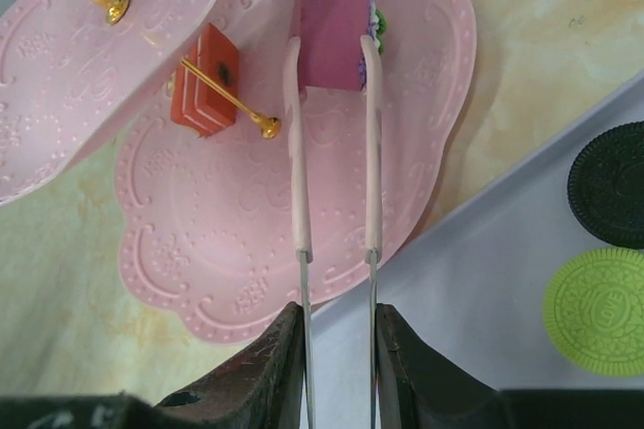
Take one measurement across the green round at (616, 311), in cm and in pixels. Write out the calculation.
True size ≈ 4.4 cm
Edges: (616, 248), (616, 375)
Size in the image = 375 − 248 = 127 px
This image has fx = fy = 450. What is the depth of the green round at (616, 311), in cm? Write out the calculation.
Distance from the camera = focal length × true size / size in the image = 450 × 4.4 / 127 = 15.6 cm
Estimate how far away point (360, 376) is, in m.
0.20
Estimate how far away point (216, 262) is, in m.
0.27
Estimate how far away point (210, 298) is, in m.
0.25
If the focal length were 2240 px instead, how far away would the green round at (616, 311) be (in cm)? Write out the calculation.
Distance from the camera = focal length × true size / size in the image = 2240 × 4.4 / 127 = 77.6 cm
